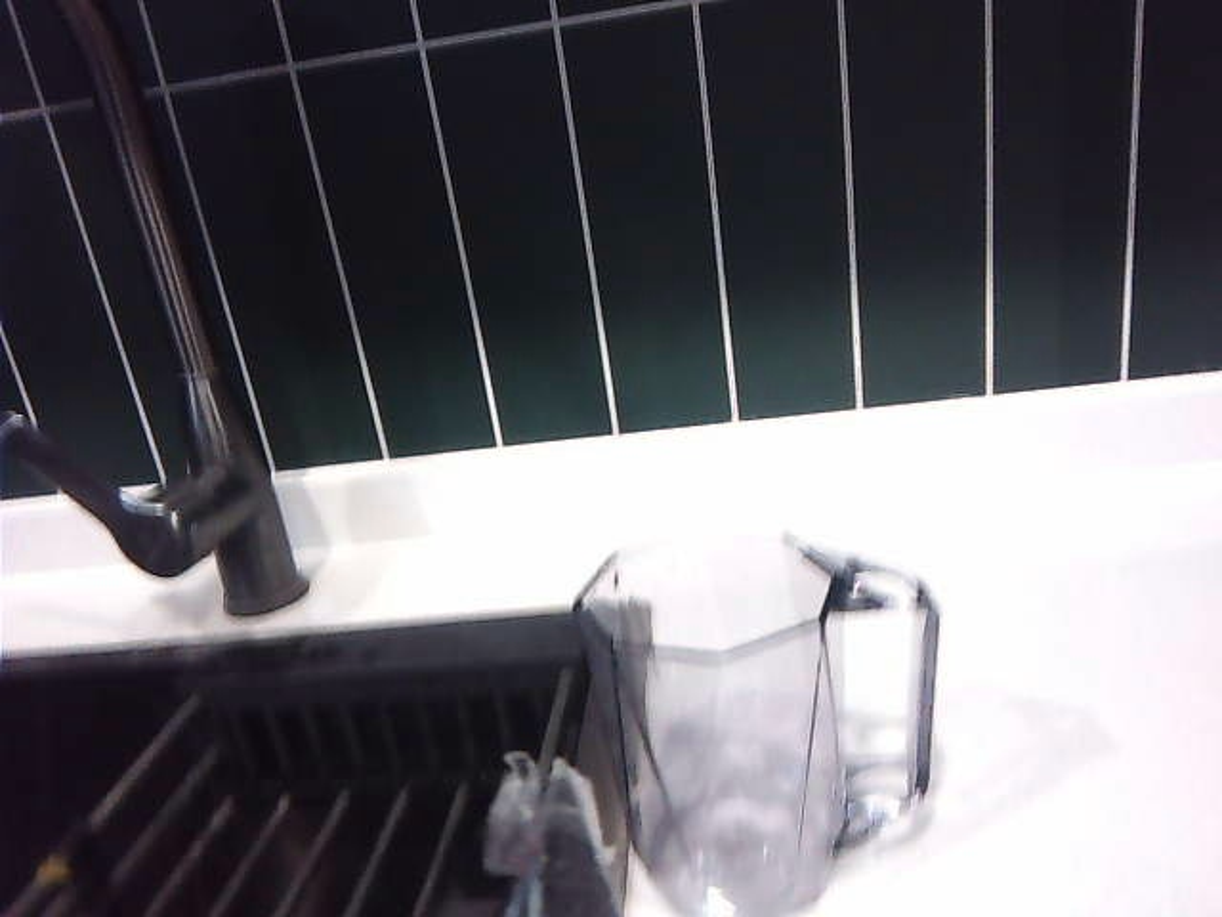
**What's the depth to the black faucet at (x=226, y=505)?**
Approx. 475 millimeters

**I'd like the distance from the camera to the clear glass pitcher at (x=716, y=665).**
Approx. 237 millimeters

